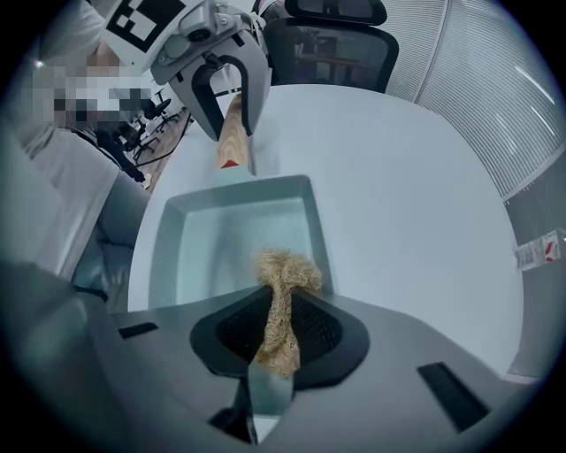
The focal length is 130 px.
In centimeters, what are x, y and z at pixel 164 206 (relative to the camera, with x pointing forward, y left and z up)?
(11.4, 13.0, 1.9)

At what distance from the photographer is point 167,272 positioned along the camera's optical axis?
10.6 centimetres

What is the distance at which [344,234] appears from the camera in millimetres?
123

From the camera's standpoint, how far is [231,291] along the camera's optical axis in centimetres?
11.0

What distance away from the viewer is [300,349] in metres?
0.079

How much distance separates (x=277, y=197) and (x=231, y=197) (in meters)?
0.047

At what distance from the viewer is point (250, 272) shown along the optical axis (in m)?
0.116

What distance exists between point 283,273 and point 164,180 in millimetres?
249

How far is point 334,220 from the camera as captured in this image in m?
0.130

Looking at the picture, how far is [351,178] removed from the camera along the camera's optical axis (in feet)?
0.487

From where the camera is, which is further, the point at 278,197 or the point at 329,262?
the point at 278,197

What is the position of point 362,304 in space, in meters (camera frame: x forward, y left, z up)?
(0.102, -0.070, -0.073)

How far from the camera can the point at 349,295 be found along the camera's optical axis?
3.97 inches

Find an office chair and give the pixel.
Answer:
(332,40)

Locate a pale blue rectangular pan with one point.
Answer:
(231,234)

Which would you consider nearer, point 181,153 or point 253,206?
point 253,206

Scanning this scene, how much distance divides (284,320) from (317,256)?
5.8 cm

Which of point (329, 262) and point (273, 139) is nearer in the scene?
point (329, 262)

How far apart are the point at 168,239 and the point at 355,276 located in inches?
7.41
